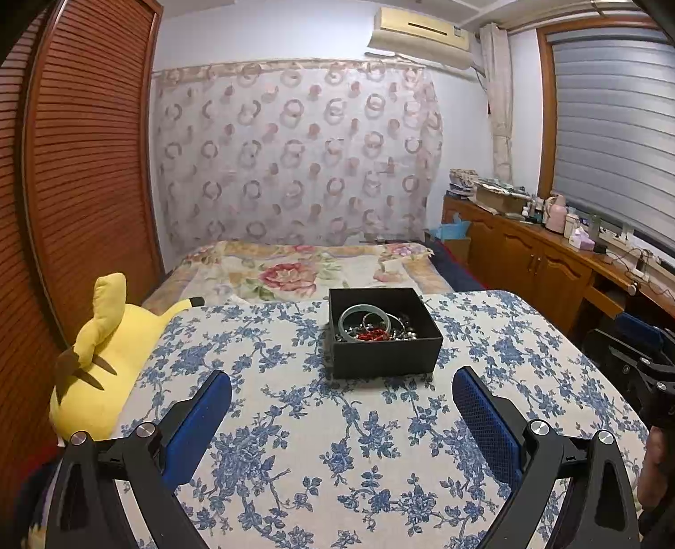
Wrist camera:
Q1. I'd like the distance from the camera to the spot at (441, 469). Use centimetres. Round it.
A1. 20

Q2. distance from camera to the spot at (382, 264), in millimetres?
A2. 1354

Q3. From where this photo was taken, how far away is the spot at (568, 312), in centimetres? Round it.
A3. 105

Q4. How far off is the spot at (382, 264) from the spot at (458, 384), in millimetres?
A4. 1268

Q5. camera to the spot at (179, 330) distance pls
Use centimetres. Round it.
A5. 38

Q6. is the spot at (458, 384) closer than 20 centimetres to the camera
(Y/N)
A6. Y

